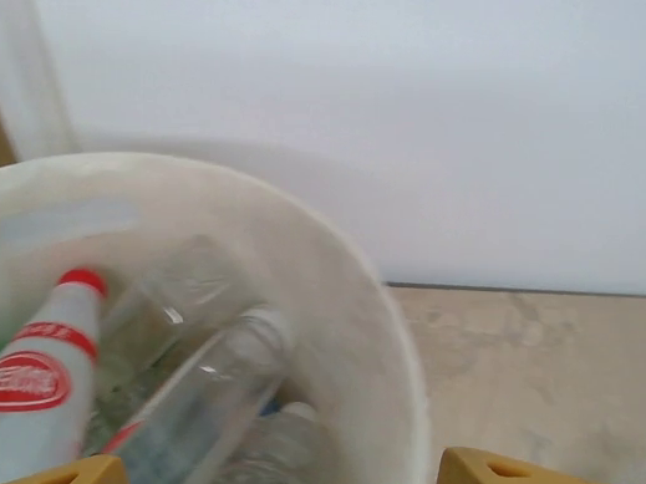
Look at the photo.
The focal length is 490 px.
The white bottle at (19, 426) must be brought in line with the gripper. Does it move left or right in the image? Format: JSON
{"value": "right"}
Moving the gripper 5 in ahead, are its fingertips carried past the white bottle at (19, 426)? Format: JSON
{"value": true}
